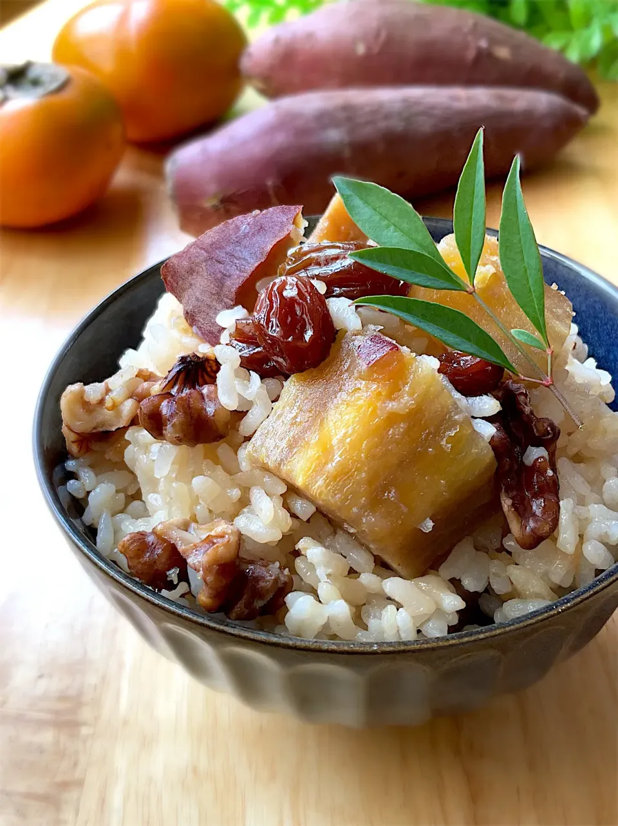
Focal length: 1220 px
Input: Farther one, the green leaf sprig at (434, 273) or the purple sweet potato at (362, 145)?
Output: the purple sweet potato
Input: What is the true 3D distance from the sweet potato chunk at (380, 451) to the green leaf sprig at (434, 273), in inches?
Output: roughly 1.4 inches
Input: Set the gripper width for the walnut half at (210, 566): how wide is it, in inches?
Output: roughly 0.6 inches
